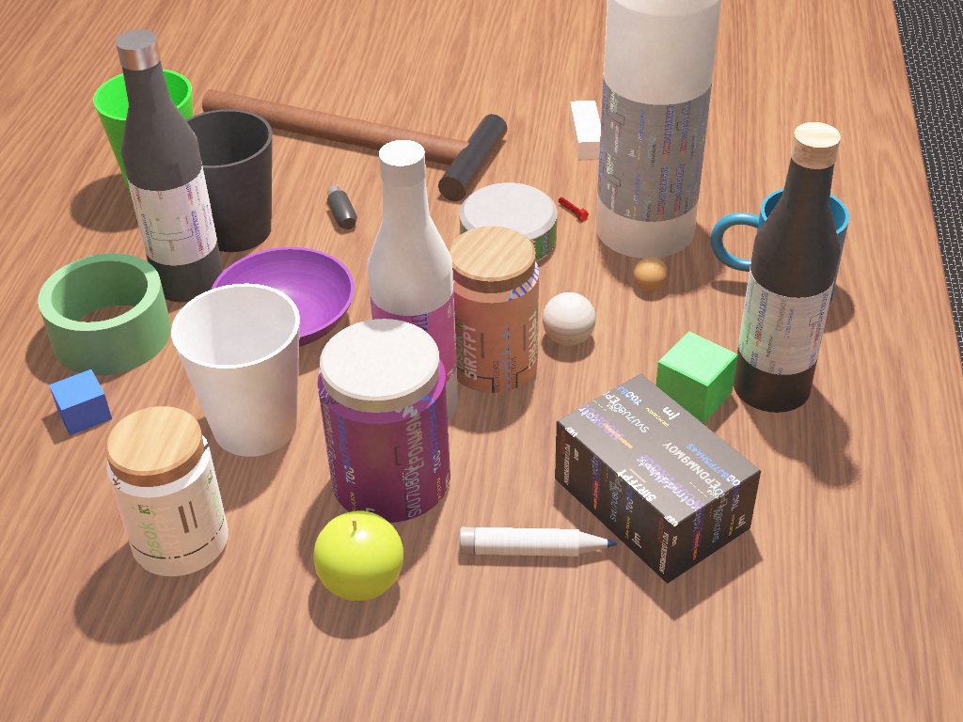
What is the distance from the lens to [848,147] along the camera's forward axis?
1270mm

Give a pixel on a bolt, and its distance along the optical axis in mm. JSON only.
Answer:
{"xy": [574, 209], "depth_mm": 1195}

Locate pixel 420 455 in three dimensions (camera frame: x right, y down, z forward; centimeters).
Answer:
(-4.1, 6.4, 89.8)

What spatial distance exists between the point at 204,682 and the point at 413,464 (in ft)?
0.640

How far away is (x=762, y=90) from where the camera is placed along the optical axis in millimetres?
1346

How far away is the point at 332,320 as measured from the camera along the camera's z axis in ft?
3.444

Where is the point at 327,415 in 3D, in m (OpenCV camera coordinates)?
(-0.103, 0.036, 0.885)

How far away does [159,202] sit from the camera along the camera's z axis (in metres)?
1.050

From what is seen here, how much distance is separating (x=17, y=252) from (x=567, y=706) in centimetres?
65.8

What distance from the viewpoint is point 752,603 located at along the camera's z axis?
0.884 m

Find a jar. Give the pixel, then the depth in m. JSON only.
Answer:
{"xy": [495, 308], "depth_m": 0.967}

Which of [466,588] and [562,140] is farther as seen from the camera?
[562,140]

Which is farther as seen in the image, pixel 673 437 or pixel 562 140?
pixel 562 140

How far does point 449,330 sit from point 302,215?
304 mm

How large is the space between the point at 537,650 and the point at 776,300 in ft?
0.982

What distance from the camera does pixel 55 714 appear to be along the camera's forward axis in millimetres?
832

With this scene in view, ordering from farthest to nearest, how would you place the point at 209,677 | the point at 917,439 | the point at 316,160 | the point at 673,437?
the point at 316,160, the point at 917,439, the point at 673,437, the point at 209,677

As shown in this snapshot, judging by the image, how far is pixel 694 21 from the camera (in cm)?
100.1

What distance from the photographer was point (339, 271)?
3.613ft
